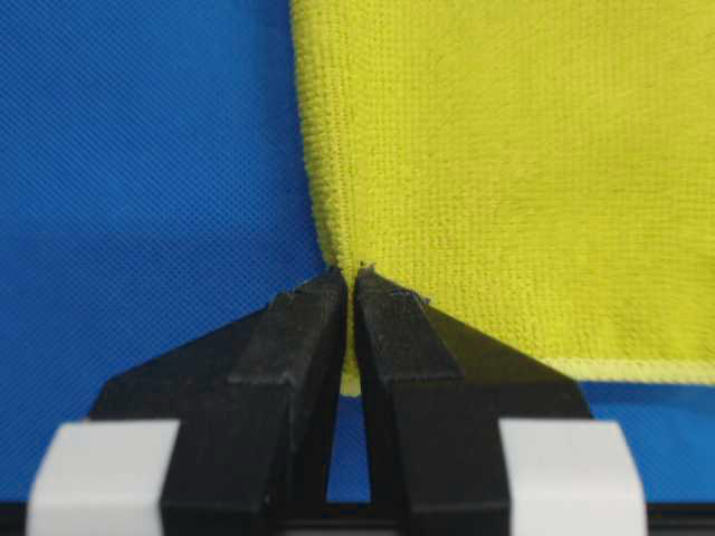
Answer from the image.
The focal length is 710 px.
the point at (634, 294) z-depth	6.6 in
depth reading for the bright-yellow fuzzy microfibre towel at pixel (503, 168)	6.5 in
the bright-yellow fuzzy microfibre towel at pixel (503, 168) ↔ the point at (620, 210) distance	1.2 in
